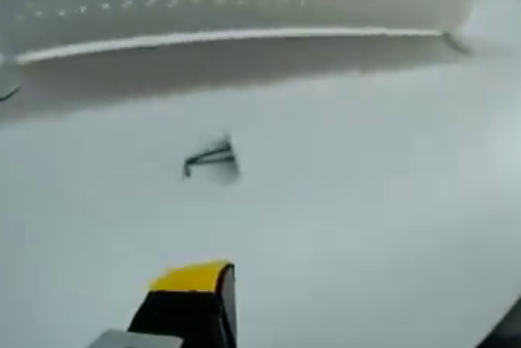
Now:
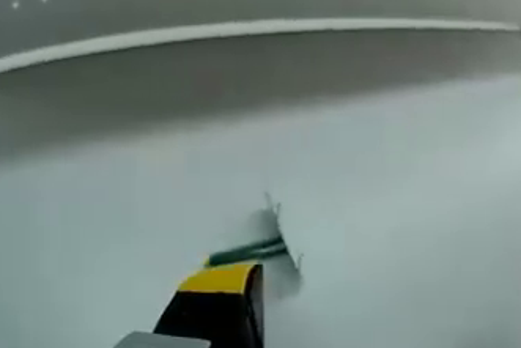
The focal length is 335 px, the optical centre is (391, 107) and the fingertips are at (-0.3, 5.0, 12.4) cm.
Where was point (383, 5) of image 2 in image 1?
[325, 18]
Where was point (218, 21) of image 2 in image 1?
[198, 30]
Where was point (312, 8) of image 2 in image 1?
[268, 21]
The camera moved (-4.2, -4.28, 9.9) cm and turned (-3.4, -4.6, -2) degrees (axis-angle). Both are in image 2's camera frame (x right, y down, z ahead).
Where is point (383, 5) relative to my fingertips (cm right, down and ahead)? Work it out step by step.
In image 1: (325, 18)
Lens distortion: too large to triangulate
Estimated depth ~ 30.1 cm
Right of the camera ~ -0.7 cm
Down from the camera ~ -9.5 cm
From the fingertips = (right, down, depth) - fingertips = (-0.7, -9.5, 30.1) - (-0.3, 5.0, 12.4) = (-0.4, -14.5, 17.7) cm
Would the fingertips close on that exact spot? no
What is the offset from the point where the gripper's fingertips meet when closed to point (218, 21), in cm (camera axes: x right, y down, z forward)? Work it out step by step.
In image 1: (198, 30)
Lens distortion: too large to triangulate
Estimated depth ~ 21.8 cm
Right of the camera ~ -12.8 cm
Down from the camera ~ -6.4 cm
From the fingertips = (right, down, depth) - fingertips = (-12.8, -6.4, 21.8) - (-0.3, 5.0, 12.4) = (-12.5, -11.4, 9.4) cm
Would the fingertips close on that exact spot? no
